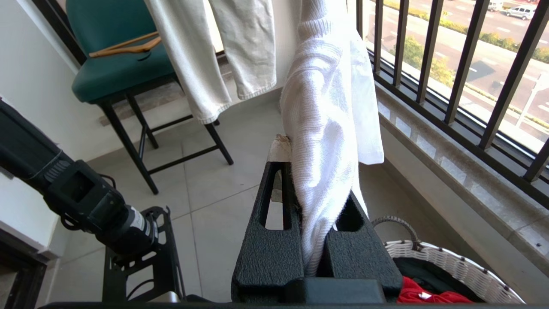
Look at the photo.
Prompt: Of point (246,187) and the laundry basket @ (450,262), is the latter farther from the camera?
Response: No

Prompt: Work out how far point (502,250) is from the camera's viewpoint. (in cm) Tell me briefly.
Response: From the viewpoint of this photo, point (502,250) is 74.5 cm away.

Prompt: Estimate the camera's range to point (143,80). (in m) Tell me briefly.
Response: Relative to the camera, point (143,80) sits at a depth of 1.030 m.

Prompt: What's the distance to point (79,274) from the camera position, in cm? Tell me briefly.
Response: The estimated depth of point (79,274) from the camera is 120.9 cm.

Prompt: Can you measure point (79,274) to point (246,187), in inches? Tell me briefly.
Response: Going straight from point (79,274) to point (246,187) covers 32.4 in.

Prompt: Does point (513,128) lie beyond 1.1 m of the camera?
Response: No

